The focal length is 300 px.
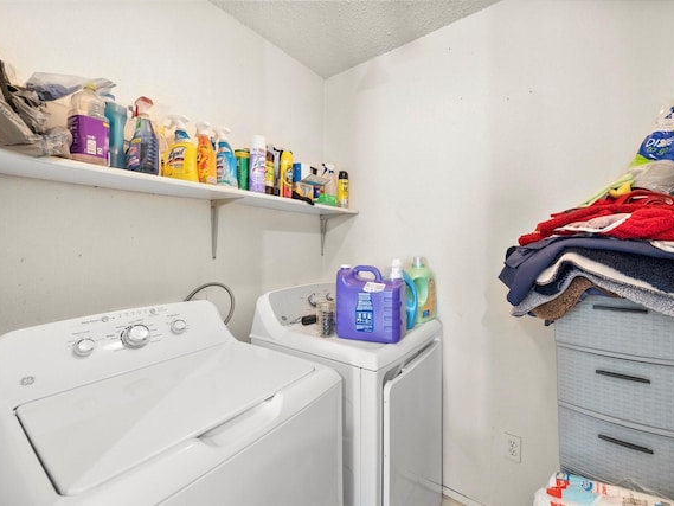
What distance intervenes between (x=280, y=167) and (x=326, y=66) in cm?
92

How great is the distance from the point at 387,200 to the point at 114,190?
135 centimetres

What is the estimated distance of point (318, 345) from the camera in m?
1.21

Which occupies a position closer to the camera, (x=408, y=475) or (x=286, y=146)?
(x=408, y=475)

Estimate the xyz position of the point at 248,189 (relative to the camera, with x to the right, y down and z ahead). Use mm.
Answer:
(-416, -303, 1448)

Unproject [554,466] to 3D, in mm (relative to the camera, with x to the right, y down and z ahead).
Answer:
(977, 952, 1318)

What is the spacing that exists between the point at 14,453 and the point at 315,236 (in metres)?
1.68

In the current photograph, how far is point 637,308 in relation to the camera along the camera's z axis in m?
0.93

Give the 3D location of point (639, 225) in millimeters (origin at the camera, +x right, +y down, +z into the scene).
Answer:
(847, -77, 815)

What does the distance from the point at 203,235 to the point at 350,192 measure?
0.96 meters

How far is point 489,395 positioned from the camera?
1495 mm

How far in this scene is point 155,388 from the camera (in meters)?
0.85

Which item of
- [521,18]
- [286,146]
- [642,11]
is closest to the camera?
[642,11]

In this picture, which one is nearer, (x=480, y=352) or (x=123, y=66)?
(x=123, y=66)

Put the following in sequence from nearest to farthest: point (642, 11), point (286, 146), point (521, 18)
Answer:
1. point (642, 11)
2. point (521, 18)
3. point (286, 146)

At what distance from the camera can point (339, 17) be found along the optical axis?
61.9 inches

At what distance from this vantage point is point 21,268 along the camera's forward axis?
3.43ft

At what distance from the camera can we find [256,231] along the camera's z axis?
68.7 inches

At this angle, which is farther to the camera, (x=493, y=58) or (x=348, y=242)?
(x=348, y=242)

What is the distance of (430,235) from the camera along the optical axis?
5.54ft

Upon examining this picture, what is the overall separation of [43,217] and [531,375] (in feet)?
6.76

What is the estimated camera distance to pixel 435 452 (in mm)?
1544

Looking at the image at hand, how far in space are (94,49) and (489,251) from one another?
6.16 ft
